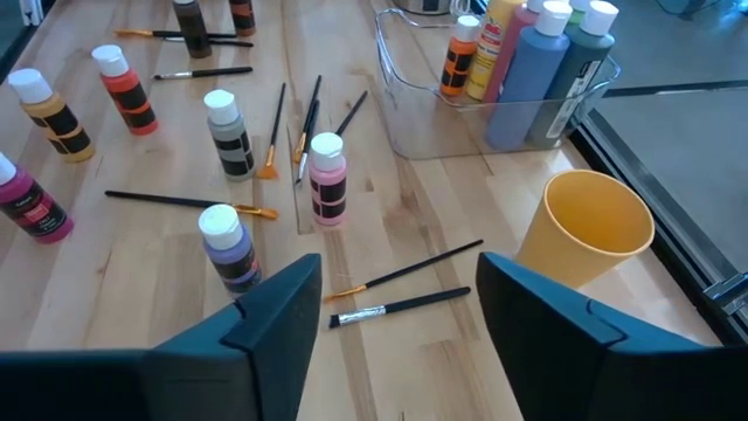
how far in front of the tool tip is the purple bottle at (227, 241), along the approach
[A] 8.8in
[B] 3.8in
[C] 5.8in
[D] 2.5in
C
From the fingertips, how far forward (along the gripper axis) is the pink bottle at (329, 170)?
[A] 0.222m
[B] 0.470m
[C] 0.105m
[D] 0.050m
A
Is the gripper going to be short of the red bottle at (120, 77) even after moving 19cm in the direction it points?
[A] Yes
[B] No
A
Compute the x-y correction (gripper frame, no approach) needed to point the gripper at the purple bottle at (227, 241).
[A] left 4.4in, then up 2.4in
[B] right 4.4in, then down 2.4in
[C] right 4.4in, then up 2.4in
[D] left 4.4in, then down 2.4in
D
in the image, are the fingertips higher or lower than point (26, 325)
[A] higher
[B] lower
A
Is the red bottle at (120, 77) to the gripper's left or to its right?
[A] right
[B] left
B
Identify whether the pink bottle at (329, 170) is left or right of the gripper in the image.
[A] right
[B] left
B
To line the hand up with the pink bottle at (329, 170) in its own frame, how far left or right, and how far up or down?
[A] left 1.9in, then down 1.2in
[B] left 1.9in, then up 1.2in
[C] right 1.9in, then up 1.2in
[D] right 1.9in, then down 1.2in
A
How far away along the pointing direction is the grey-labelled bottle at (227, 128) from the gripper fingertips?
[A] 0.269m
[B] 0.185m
A
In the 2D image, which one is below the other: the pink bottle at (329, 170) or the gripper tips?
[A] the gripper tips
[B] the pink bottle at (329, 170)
A
